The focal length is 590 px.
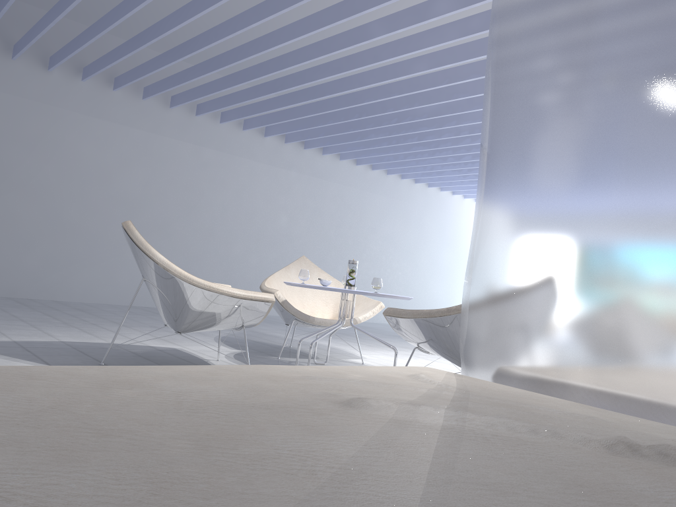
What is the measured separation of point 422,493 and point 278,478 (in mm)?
117

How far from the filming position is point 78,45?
551 centimetres

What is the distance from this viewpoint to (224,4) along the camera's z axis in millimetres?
5591

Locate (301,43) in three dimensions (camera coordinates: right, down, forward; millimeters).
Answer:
(-395, -2258, 6307)

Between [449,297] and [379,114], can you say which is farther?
[449,297]

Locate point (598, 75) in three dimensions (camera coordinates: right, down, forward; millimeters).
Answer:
(574, -392, 1290)

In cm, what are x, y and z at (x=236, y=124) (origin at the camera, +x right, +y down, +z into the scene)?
(-136, -172, 782)

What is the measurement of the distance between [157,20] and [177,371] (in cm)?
614

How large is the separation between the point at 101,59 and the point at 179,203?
6.38 feet

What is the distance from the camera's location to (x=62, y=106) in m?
6.40

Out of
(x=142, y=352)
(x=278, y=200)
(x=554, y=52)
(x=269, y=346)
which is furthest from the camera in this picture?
(x=278, y=200)

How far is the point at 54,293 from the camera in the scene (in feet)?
21.1

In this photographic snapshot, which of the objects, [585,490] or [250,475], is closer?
[250,475]

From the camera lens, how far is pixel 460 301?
11137 mm

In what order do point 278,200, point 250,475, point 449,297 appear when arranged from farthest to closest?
point 449,297, point 278,200, point 250,475

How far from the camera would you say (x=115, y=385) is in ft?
2.42

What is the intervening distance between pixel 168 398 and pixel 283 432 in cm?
17

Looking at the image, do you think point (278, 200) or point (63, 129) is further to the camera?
point (278, 200)

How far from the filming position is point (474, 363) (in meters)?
1.35

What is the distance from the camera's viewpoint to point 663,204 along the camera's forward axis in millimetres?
1126

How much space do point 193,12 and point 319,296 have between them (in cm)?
241

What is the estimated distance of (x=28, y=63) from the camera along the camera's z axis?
6.17 metres

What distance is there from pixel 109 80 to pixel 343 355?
14.3ft
